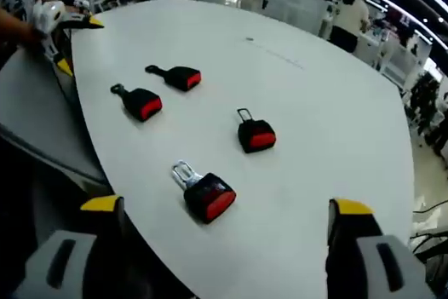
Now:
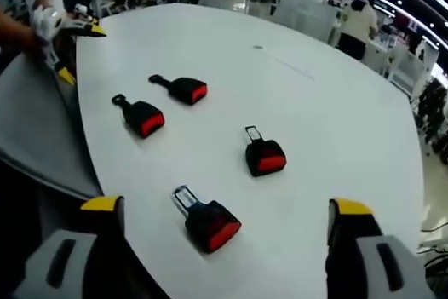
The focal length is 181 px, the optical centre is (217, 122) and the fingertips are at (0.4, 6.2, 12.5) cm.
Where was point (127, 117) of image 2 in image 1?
[126, 103]
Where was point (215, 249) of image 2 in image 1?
[213, 218]
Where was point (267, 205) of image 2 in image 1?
[259, 179]
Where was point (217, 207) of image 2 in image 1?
[213, 178]
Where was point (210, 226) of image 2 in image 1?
[207, 196]
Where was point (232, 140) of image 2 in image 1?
[226, 122]
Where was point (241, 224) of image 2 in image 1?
[236, 194]
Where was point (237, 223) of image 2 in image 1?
[232, 193]
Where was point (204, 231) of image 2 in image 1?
[201, 201]
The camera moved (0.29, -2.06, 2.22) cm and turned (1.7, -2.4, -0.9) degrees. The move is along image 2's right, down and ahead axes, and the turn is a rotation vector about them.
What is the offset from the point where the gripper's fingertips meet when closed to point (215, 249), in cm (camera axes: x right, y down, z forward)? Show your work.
Match in image 1: (213, 218)
Lens distortion: too large to triangulate
Estimated depth: about 16.3 cm
Right of the camera: about -0.2 cm
Down from the camera: about 13.9 cm
From the fingertips = (right, down, depth) - fingertips = (-0.2, 13.9, 16.3) - (0.4, 6.2, 12.5) = (-0.6, 7.7, 3.8) cm
If I closed now, would that point be between the fingertips? no
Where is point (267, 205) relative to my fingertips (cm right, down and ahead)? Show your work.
Match in image 1: (259, 179)
Lens distortion: too large to triangulate
Estimated depth: about 21.5 cm
Right of the camera: about 6.5 cm
Down from the camera: about 11.0 cm
From the fingertips = (right, down, depth) - fingertips = (6.5, 11.0, 21.5) - (0.4, 6.2, 12.5) = (6.1, 4.8, 9.0) cm
If I closed now, would that point be between the fingertips? no
